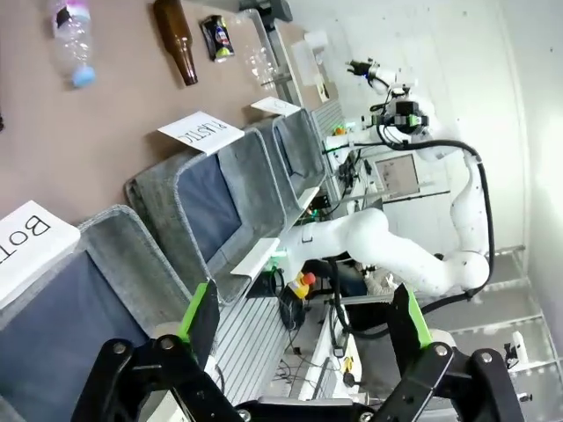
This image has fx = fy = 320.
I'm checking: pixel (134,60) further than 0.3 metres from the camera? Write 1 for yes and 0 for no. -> 1
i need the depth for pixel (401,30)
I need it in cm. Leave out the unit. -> 198.2
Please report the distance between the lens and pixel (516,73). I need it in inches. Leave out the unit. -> 73.5
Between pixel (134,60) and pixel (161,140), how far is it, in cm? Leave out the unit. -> 14.6
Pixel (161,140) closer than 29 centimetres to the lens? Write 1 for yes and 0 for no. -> 0
